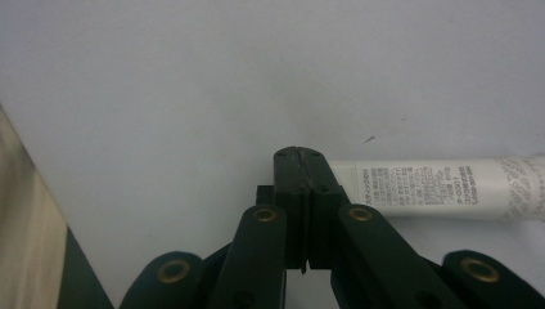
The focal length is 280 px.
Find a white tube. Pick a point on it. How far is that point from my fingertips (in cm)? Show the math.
Where the fingertips would meet: pixel (294, 170), depth ≈ 11.2 cm
White tube: pixel (483, 188), depth ≈ 10.4 cm
Ahead = object depth − fingertip depth = 10.4 − 11.2 = -0.8 cm
Right of the fingertips ≈ 7.1 cm
Down from the fingertips ≈ 0.6 cm
Distance = √(ahead² + right² + down²) = √((-0.8)² + 7.1² + 0.6²) = 7.2 cm
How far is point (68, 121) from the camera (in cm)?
12.1
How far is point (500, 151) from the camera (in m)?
0.122
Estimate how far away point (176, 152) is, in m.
0.118
